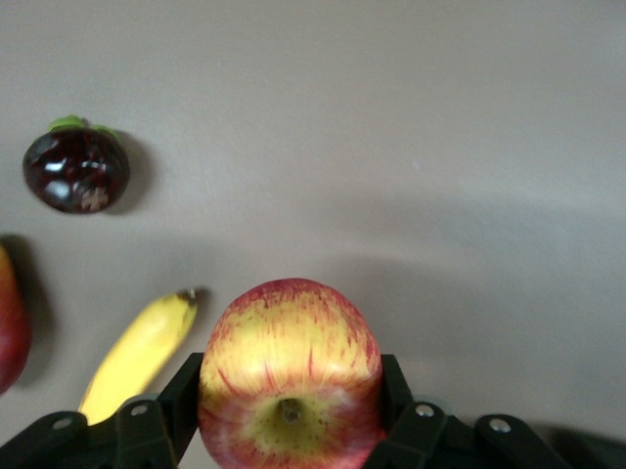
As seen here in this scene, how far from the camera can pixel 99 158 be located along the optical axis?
9.40 inches

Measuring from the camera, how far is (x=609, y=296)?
0.298m

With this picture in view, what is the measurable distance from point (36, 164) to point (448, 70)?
0.284 meters

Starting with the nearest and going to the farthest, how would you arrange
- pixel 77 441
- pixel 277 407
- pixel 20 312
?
pixel 77 441 → pixel 277 407 → pixel 20 312

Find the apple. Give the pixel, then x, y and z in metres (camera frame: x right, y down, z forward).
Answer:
[290, 377], at (-0.008, 0.043, 0.117)

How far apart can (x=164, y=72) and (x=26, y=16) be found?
102 millimetres

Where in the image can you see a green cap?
(68,122)

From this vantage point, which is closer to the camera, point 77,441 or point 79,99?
point 77,441

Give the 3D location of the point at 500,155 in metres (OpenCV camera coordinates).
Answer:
(0.139, -0.063, 0.284)

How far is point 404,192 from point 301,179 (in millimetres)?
78

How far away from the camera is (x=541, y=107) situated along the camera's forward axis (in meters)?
0.280

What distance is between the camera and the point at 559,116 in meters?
0.281

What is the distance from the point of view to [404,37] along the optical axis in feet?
0.896

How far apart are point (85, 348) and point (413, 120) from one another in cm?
30.9

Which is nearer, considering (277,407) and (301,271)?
(277,407)

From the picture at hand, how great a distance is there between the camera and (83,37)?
0.885 ft

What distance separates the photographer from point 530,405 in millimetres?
307

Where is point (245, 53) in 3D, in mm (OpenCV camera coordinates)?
(-51, -134, 273)

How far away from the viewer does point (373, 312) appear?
29.7cm
